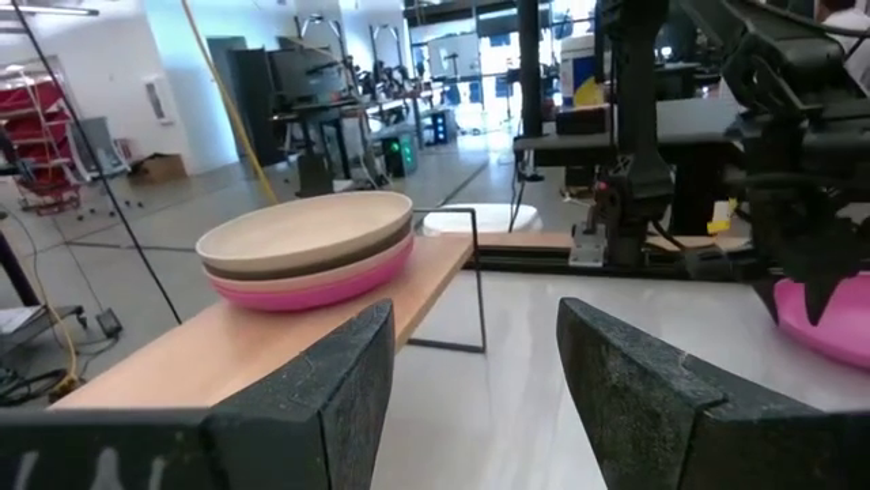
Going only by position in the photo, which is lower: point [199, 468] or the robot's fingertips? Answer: Point [199, 468].
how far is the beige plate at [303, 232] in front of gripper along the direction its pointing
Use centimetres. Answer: Roughly 32.8 cm.
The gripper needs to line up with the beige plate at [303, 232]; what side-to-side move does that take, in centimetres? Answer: Left 14.8 cm.
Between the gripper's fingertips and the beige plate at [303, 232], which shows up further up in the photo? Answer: The beige plate at [303, 232].
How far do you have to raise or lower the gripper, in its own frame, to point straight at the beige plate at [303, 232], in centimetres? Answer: Down 8.0 cm.
